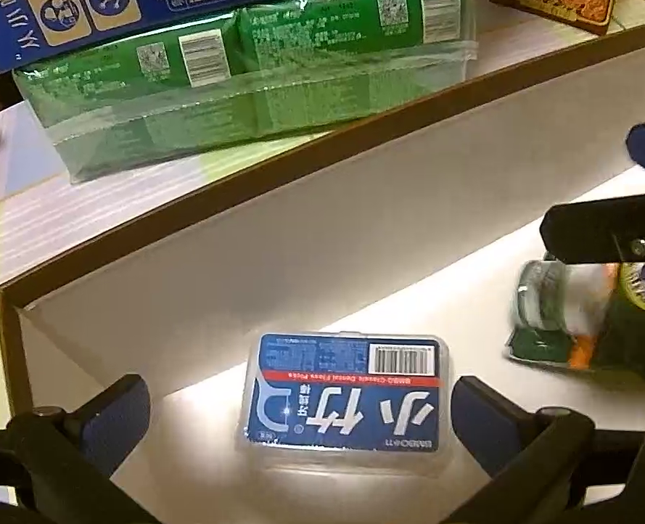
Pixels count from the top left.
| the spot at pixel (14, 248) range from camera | 282 mm |
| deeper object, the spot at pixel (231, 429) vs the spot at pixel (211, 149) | the spot at pixel (211, 149) |
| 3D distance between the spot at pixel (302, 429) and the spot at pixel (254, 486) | 39 mm |
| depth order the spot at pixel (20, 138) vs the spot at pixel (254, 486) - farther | the spot at pixel (20, 138) |
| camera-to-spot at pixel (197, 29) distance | 226 mm |
